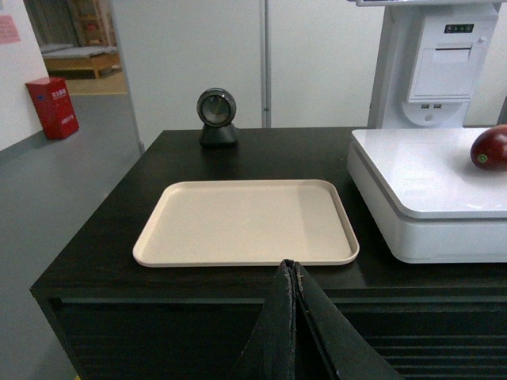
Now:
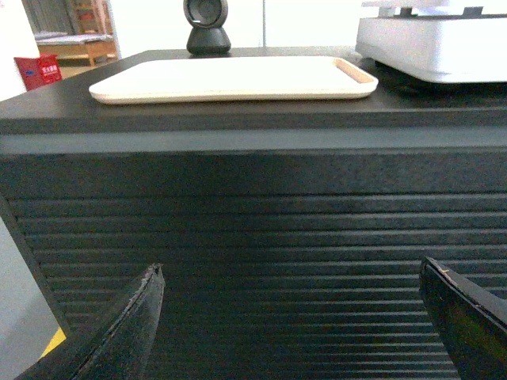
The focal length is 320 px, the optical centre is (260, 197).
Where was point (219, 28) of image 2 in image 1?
[229, 124]
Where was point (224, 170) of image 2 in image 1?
[239, 323]
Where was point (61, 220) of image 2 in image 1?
[110, 348]
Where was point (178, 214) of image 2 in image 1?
[203, 348]
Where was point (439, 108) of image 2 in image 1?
[404, 283]
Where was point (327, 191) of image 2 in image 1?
hidden
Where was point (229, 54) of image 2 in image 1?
[237, 146]
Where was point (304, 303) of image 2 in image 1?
out of view
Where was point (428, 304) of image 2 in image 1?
on the gripper
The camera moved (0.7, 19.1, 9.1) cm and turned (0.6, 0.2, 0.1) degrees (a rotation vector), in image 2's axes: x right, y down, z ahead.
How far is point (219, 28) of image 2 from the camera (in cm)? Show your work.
In image 1: (229, 124)
Lens distortion: small
Without the rotation = (229, 124) rotated by (-0.6, -0.2, -0.1) degrees = (228, 128)
Disparity in y = 128 - 28 = 100 px
Pixels from centre = 128 - 197 = -69 px
Depth = (focal length · move down - pixels from centre · move ahead) / disparity = (320 · 19.1 - (-69) · 9.1) / 100 = (6112 - (-627.9)) / 100 = 6739.9 / 100 = 67.4 cm
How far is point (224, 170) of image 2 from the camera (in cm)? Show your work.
In image 1: (239, 323)
Lens distortion: small
Without the rotation = (239, 323) rotated by (-0.6, -0.2, -0.1) degrees = (238, 327)
Disparity in y = 327 - 170 = 157 px
Pixels from centre = 327 - 197 = 130 px
Depth = (focal length · move down - pixels from centre · move ahead) / disparity = (320 · 19.1 - 130 · 9.1) / 157 = (6112 - 1183) / 157 = 4929 / 157 = 31.4 cm
